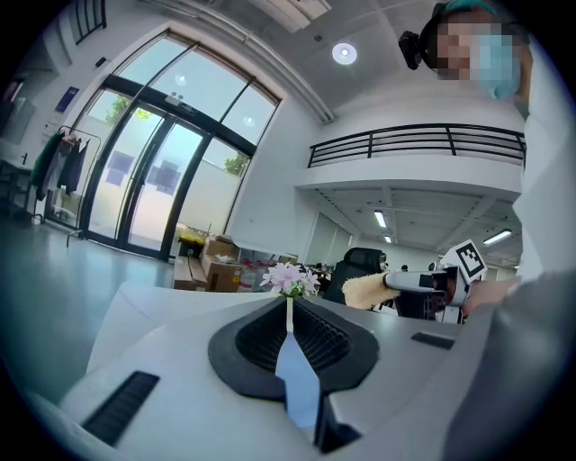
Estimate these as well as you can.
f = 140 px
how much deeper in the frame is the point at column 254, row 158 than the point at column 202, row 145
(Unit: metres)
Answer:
Around 0.59 m.
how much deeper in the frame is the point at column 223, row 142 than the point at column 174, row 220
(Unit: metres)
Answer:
Around 0.38 m.
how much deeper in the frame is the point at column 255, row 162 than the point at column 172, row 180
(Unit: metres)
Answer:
Around 0.69 m.
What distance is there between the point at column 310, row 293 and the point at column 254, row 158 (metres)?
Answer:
Around 2.83 m.
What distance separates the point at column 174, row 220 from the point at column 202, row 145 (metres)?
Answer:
Around 1.43 m.
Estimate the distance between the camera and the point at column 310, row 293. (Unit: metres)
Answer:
Around 0.48 m.
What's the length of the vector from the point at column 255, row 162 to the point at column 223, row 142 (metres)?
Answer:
Around 0.77 m.
